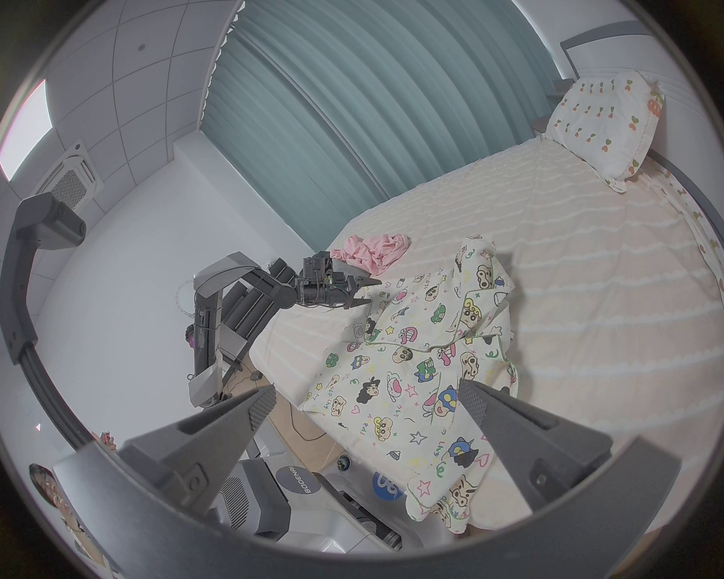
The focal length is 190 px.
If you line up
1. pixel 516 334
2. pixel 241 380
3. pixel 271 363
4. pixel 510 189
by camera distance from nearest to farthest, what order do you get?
pixel 516 334, pixel 510 189, pixel 271 363, pixel 241 380

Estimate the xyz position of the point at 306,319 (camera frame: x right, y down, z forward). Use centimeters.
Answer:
(-25.9, 13.8, 87.5)

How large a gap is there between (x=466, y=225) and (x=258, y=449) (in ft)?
2.778

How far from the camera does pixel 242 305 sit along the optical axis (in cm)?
229.6

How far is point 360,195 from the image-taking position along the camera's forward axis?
6.198 feet

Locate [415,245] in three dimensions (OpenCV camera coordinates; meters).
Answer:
(0.198, -0.166, 0.705)

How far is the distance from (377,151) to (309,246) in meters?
1.892

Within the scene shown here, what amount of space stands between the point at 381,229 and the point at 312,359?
0.782 m

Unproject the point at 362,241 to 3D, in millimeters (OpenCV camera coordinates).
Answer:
(3, -202, 811)

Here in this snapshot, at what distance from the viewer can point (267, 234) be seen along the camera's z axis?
2.572 metres

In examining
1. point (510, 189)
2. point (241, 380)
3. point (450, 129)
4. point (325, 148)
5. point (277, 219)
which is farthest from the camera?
point (277, 219)

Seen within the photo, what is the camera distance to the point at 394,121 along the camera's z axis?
3.911ft

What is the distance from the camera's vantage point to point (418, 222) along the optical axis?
0.834m

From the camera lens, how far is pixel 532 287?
0.303 metres

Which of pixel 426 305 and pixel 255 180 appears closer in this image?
pixel 426 305

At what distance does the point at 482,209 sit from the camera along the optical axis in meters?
0.576

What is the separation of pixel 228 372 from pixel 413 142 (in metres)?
3.440

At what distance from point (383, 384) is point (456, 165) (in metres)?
1.608

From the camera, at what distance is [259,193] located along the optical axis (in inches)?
96.86

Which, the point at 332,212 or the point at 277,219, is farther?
the point at 277,219

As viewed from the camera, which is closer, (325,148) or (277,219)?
(325,148)

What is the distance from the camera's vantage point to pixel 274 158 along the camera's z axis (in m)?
1.907

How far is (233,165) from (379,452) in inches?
134.41
